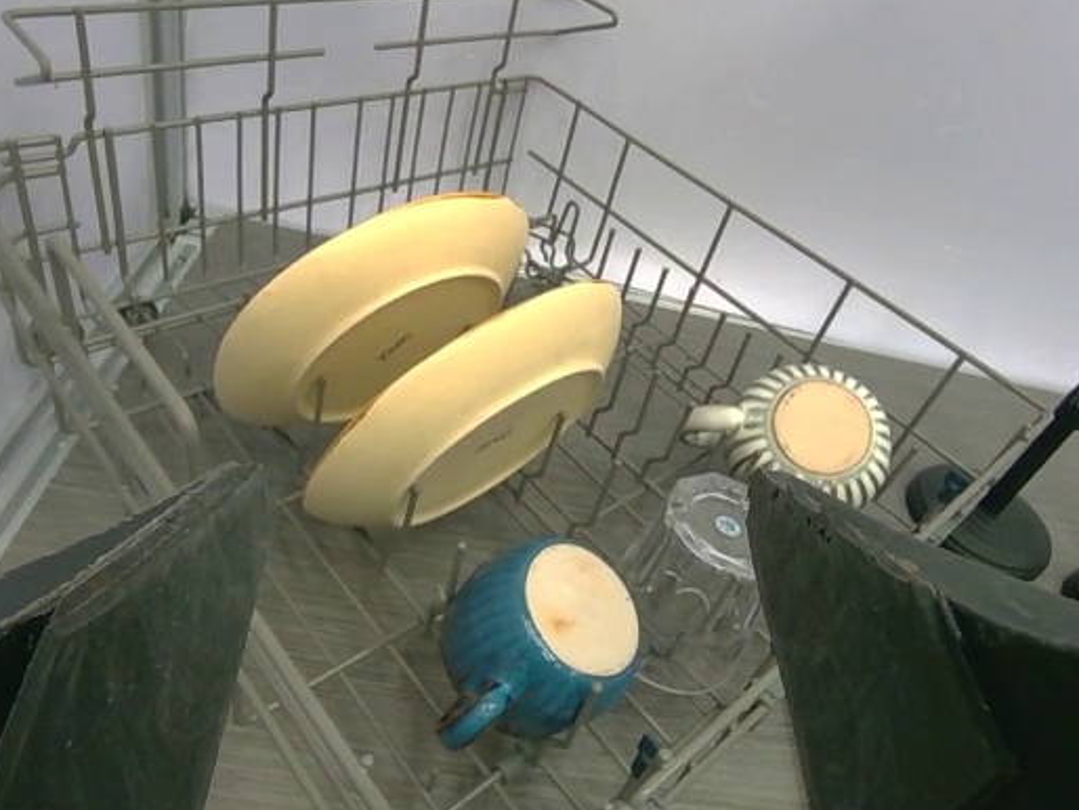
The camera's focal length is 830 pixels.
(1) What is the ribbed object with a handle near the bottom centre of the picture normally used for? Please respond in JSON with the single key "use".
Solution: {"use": "holding beverages for drinking"}
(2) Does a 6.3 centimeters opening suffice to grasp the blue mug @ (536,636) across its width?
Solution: No.
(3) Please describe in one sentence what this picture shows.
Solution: A dark two-fingered gripper is positioned over a grey wire dish rack that holds two yellow dishes, two upturned mugs and a clear glass.
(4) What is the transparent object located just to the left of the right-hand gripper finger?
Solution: An upside-down drinking glass.
